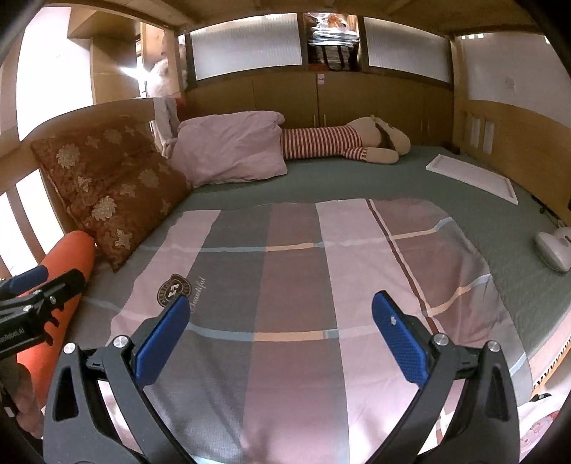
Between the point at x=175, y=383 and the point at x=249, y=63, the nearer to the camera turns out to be the point at x=175, y=383.
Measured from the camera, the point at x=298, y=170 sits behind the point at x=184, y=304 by 76.8 cm.
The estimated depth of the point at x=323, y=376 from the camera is 23.2 cm.
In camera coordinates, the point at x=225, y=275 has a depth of 40.7 cm.
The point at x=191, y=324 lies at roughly 31.3 cm from the camera.
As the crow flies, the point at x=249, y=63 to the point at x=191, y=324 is 143.9 cm.
